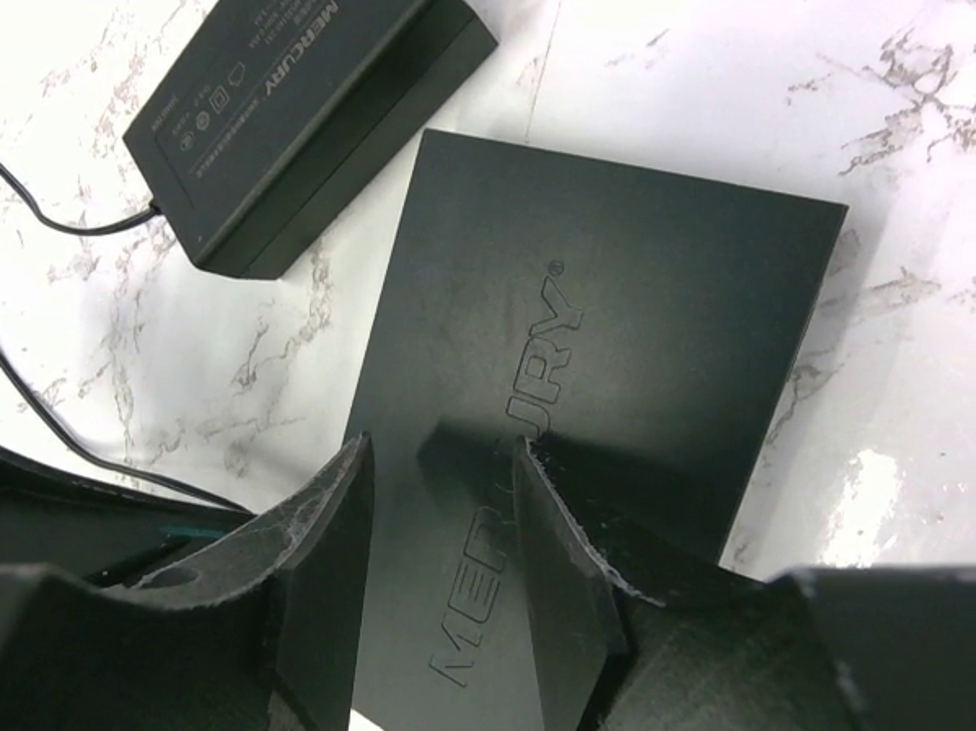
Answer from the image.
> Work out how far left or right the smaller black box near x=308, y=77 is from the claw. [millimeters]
left 35
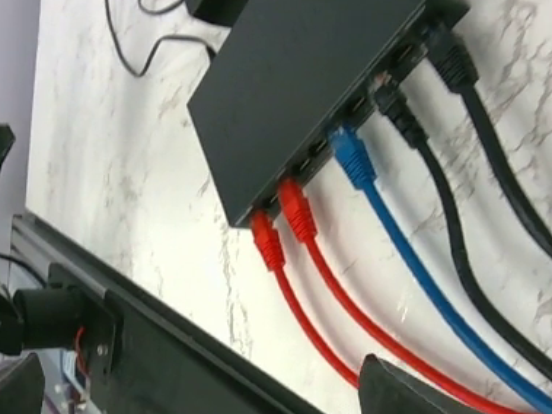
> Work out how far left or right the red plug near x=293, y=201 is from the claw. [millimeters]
right 49
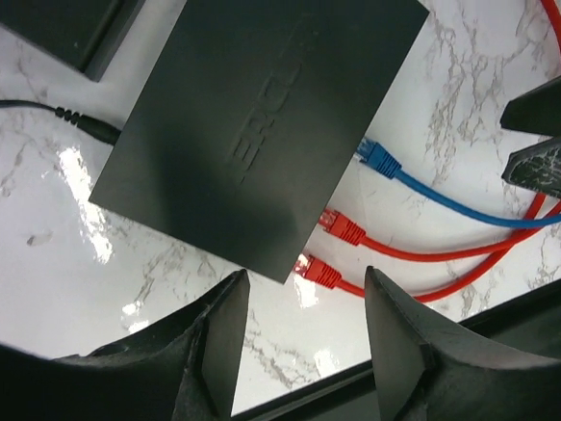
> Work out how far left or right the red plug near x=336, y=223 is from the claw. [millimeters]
right 17
